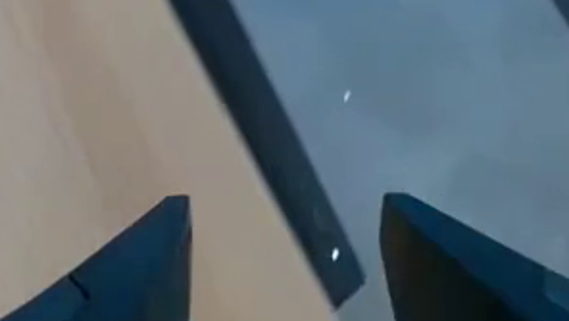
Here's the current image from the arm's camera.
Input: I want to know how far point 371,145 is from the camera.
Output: 56.4 inches from the camera.
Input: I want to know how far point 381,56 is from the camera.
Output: 58.6 inches from the camera.
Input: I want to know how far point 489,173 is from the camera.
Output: 59.6 inches from the camera.
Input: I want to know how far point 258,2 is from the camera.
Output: 55.8 inches from the camera.
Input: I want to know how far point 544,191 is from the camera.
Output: 61.4 inches from the camera.
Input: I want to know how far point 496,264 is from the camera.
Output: 3.2 inches from the camera.
